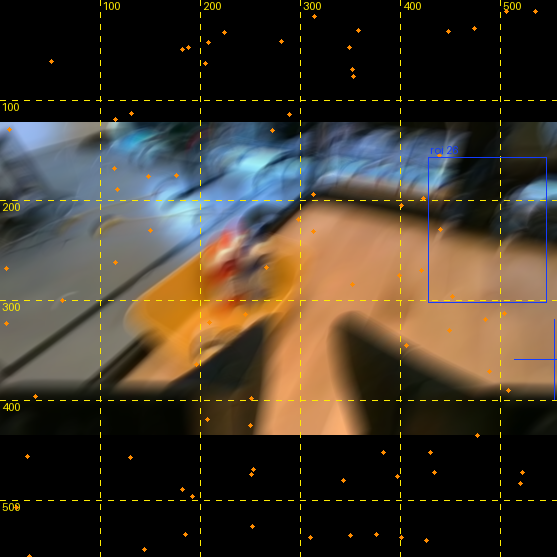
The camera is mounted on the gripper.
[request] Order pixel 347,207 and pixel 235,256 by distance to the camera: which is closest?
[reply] Pixel 235,256.
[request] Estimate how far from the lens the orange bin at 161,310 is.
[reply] 364 mm.
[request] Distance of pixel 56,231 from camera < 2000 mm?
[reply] No.
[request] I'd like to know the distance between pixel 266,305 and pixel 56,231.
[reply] 2862 mm.
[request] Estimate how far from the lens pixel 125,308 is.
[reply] 1676 mm.
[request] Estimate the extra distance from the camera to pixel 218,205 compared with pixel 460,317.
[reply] 2304 mm.
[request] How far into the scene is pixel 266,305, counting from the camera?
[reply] 426 mm.
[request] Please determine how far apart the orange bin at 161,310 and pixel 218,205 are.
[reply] 2496 mm.
